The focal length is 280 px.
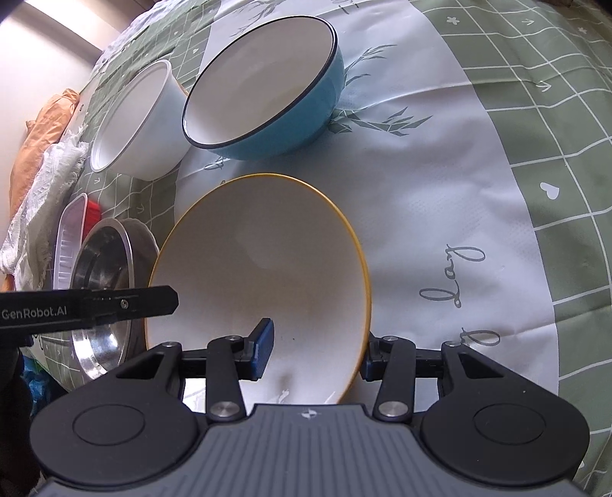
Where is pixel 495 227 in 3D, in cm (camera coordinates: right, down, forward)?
(11.7, -1.9, 15.2)

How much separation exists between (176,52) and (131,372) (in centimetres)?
58.2

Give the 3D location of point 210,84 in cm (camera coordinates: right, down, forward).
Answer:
(-9.2, -16.1, 21.9)

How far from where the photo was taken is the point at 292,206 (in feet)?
0.425

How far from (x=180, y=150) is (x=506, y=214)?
0.310m

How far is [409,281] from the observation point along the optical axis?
0.166 meters

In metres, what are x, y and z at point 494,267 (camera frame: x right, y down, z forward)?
(0.112, 0.006, 0.147)

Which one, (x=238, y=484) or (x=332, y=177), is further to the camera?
(x=332, y=177)

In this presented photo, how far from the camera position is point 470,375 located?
0.234ft

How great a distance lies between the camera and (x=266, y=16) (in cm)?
31.2

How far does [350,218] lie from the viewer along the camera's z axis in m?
0.193

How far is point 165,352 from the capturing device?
0.257 feet

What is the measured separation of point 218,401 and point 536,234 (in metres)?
0.190

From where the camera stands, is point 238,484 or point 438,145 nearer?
point 238,484

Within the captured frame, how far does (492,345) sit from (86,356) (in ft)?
1.180

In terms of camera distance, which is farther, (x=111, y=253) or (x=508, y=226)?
(x=111, y=253)

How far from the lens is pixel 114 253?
27.4 centimetres

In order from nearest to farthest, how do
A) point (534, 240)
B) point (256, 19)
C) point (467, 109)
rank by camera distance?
point (534, 240), point (467, 109), point (256, 19)

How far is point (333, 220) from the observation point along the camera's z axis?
0.385 ft

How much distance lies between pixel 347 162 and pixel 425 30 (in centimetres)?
17.2

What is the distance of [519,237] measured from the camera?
144 millimetres

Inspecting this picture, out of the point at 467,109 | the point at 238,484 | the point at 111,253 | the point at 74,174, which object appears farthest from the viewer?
the point at 74,174

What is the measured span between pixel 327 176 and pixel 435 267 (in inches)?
4.04
